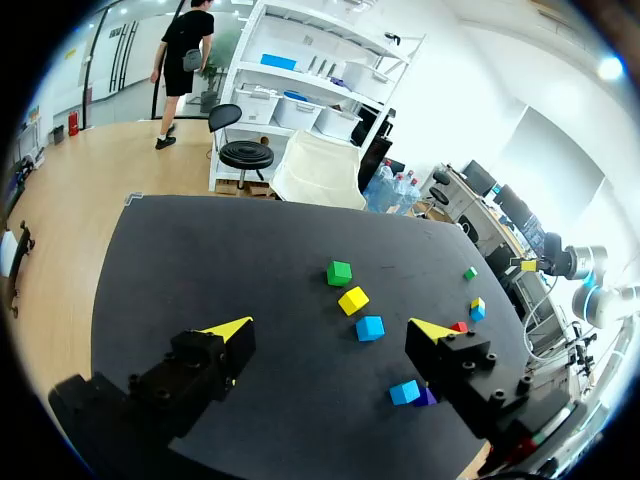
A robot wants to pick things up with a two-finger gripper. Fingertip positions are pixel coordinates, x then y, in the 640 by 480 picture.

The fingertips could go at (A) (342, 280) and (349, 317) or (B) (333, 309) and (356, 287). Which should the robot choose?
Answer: B

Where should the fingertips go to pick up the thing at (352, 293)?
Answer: [[344, 292], [359, 315]]

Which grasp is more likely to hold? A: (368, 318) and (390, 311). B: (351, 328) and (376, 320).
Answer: B

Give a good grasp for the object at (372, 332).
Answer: [[357, 317], [377, 343]]

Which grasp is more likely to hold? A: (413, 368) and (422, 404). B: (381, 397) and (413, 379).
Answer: B

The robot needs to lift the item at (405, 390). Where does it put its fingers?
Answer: [[397, 379], [405, 406]]

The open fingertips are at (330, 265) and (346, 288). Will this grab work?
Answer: Yes

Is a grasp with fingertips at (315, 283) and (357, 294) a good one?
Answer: No

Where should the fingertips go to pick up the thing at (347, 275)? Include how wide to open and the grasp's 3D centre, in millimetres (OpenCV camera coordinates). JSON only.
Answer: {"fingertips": [[315, 272], [355, 281]], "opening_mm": 75, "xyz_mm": [12, 56, 357]}

